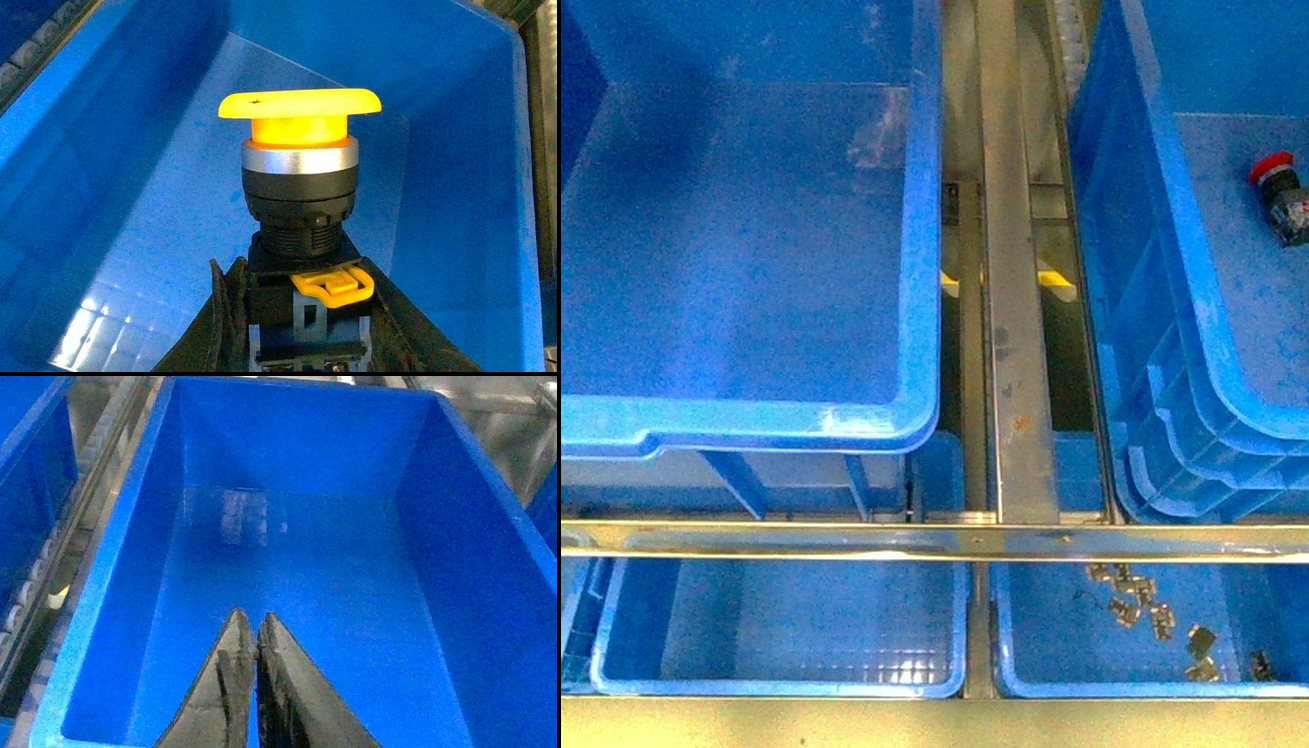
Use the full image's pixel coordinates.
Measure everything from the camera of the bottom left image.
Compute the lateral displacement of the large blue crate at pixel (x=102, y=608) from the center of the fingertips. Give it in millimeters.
Left 84 millimeters.
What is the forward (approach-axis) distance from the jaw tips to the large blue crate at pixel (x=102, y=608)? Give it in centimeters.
17.2 centimeters.
